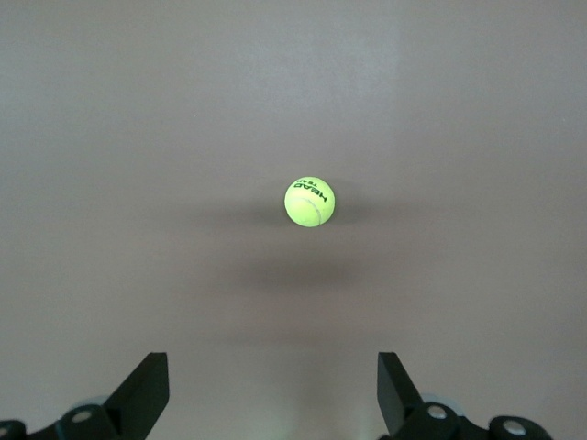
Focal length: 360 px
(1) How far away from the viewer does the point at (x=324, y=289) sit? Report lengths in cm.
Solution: about 53.6 centimeters
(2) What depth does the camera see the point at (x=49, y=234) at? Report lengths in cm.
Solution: about 53.2 centimeters
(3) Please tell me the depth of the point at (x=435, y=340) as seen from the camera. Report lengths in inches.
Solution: about 21.6 inches
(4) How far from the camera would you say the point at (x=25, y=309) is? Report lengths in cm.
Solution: about 56.6 centimeters
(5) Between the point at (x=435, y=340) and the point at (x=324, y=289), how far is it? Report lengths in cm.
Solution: about 19.3 centimeters
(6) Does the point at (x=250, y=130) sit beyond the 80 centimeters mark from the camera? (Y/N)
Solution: N
